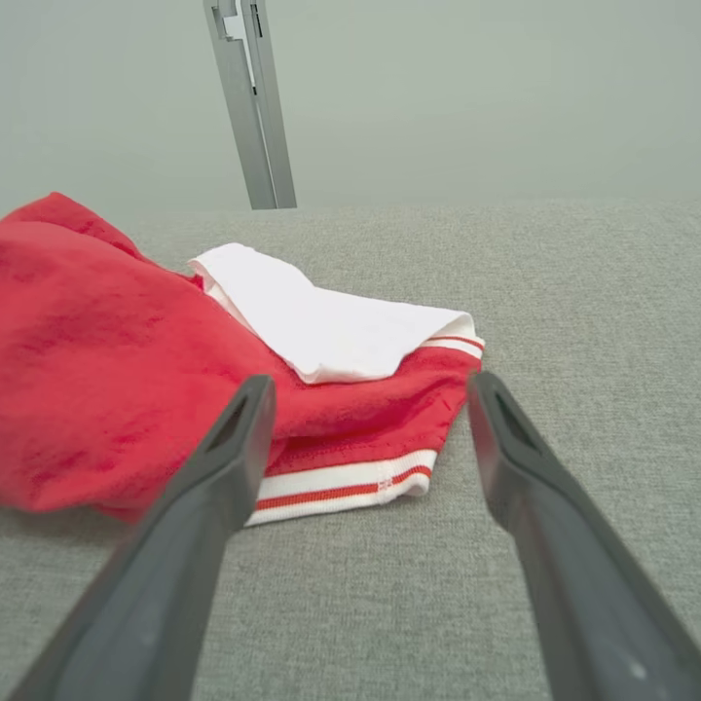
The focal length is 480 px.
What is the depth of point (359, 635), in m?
0.144
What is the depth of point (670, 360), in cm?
21.6
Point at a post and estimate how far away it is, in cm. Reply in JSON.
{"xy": [250, 106], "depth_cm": 64.2}
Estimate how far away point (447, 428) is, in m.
0.185
